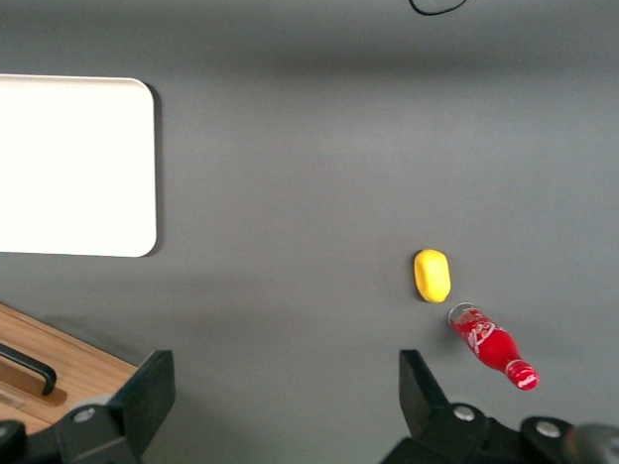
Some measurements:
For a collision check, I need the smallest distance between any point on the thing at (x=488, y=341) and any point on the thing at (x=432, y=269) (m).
0.04 m

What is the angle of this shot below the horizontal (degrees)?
81°

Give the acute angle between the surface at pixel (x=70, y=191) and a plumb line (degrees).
90°

